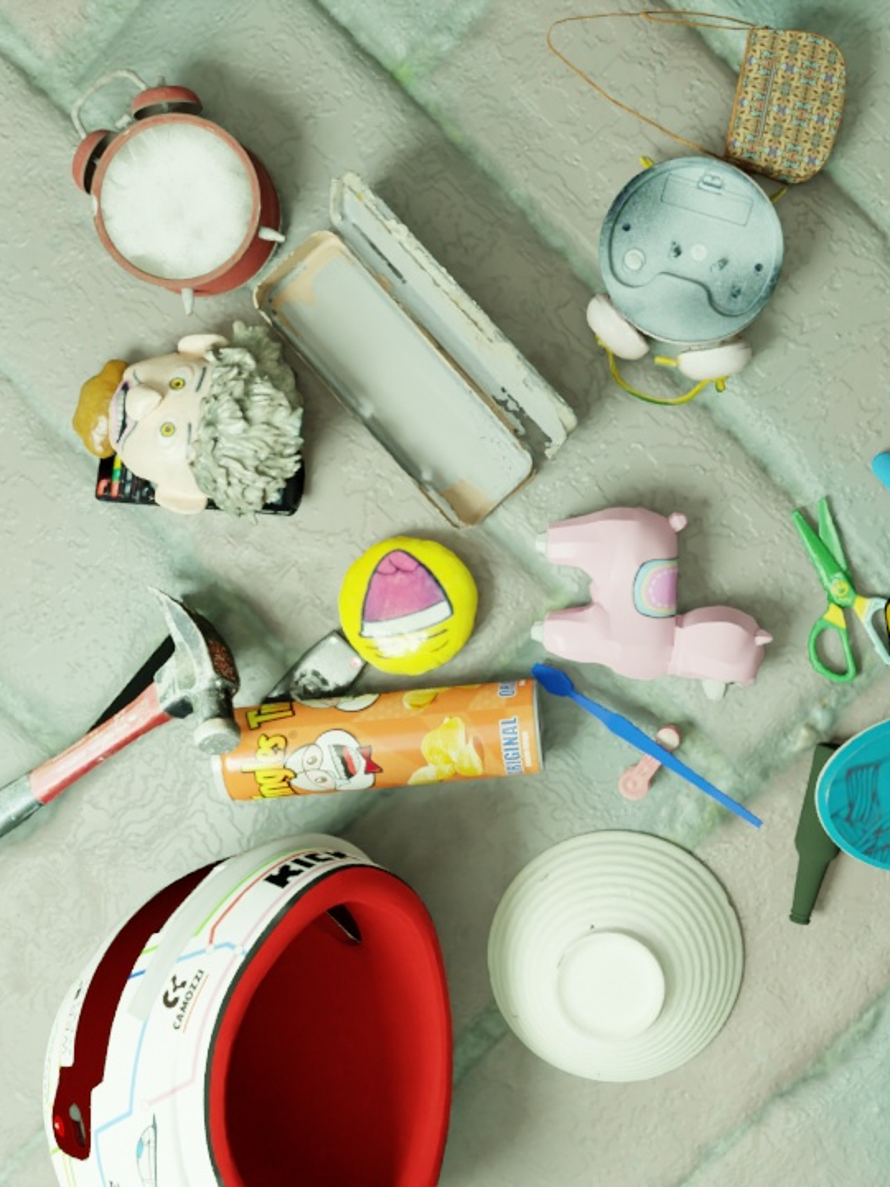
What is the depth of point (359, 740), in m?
0.972
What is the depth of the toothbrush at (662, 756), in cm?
100.9
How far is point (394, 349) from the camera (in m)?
0.928
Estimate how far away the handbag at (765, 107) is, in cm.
96.2
